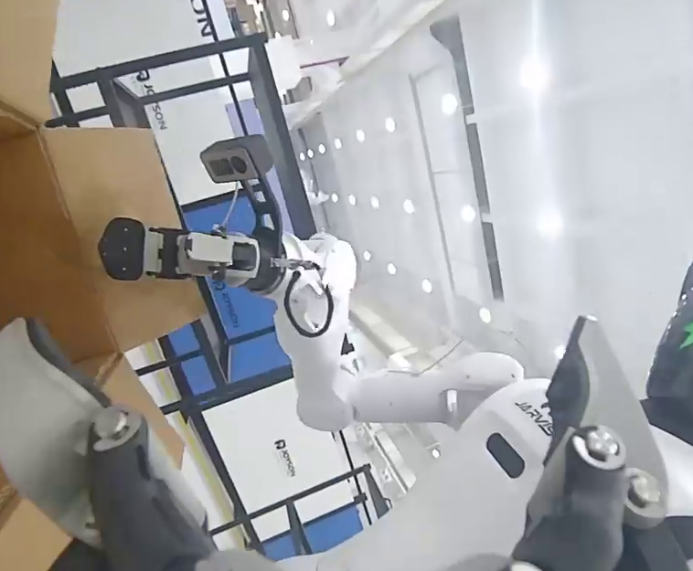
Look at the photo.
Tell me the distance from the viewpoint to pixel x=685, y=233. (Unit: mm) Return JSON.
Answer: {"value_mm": 3184}
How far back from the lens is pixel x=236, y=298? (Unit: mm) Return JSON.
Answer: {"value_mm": 3194}
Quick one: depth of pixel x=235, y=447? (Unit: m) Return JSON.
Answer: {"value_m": 3.474}
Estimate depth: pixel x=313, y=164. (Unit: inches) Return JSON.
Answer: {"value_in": 304.6}
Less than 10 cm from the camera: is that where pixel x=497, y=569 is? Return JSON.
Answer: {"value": true}
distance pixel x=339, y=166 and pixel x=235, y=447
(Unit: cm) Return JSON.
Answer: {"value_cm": 529.7}
